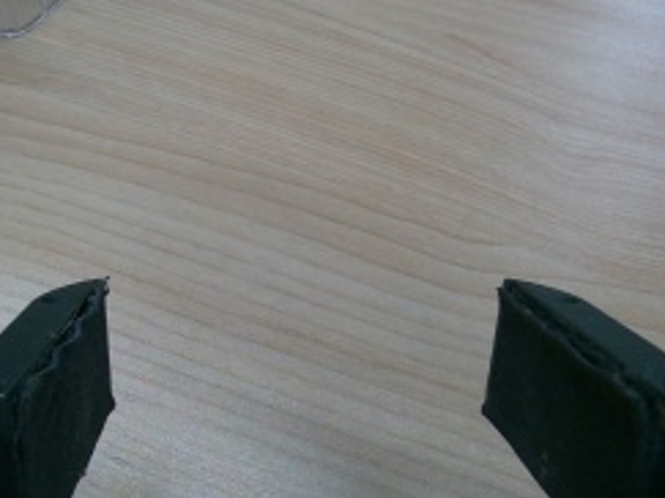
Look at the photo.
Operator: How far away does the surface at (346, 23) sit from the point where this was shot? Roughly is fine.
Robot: 9in
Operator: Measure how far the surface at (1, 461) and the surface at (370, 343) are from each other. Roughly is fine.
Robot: 4in
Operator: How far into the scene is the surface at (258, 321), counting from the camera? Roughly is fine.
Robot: 6in
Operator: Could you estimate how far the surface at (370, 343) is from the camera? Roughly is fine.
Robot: 6in
